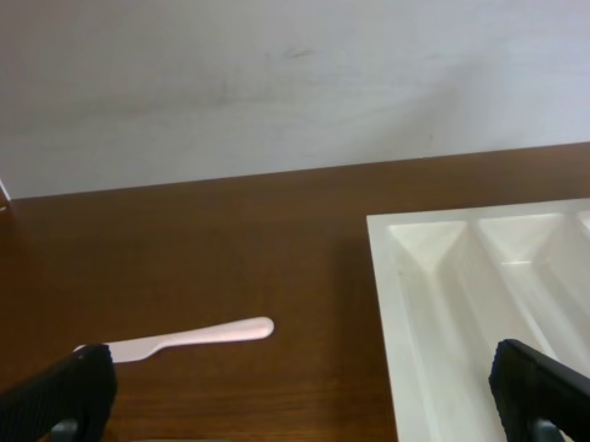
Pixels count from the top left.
Estimate how much forward motion is left before the fingertips come level with the handle @ x=248, y=329. Approximately 188 millimetres.
Looking at the image, is the handle @ x=248, y=329 situated on the gripper's left or right? Left.
